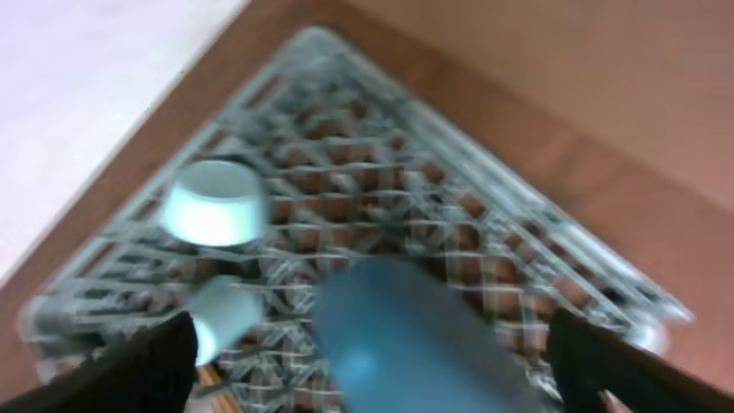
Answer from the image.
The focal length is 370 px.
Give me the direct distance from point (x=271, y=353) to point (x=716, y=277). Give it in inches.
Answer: approximately 18.8 inches
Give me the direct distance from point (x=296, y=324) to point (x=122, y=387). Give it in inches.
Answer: approximately 15.1 inches
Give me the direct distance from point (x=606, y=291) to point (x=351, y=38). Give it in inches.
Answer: approximately 17.7 inches
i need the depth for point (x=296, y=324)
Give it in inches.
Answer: approximately 17.0 inches
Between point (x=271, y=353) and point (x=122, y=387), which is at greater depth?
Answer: point (x=271, y=353)
